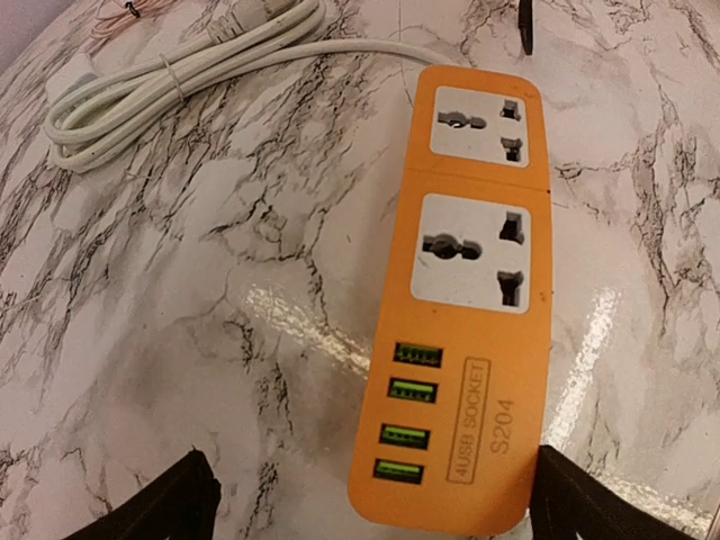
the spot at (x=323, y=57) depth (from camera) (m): 0.183
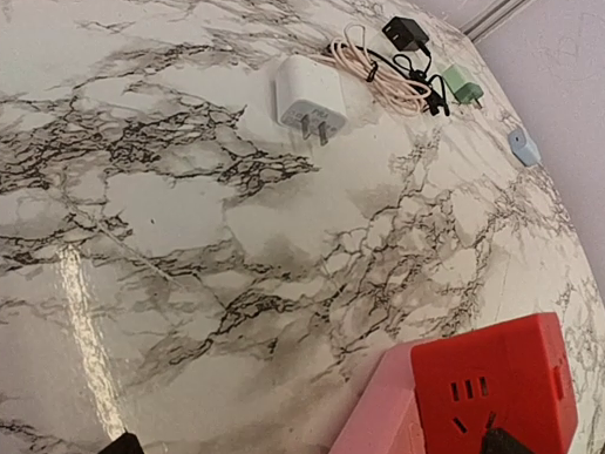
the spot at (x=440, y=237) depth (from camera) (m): 0.287
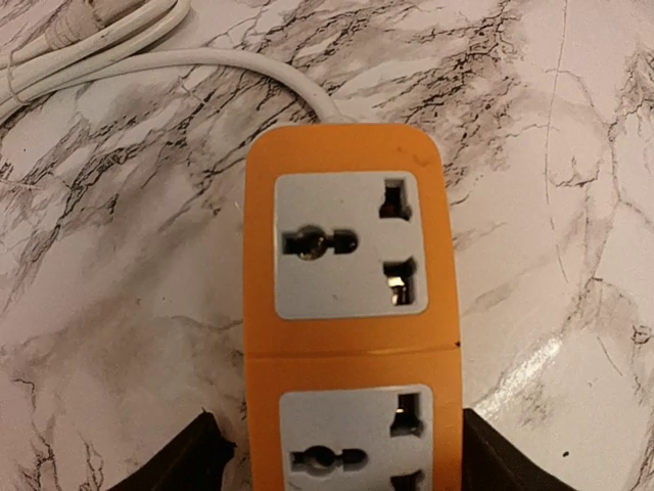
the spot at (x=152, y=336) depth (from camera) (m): 0.102
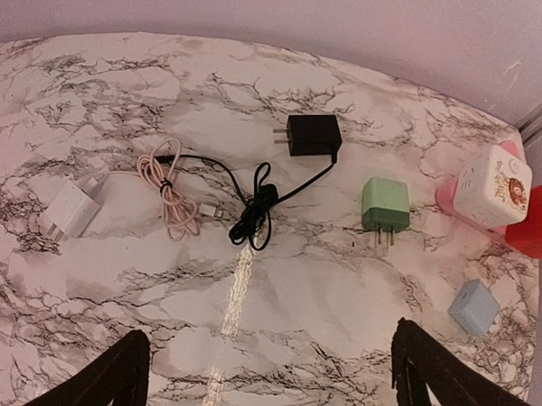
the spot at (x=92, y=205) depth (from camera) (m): 0.244
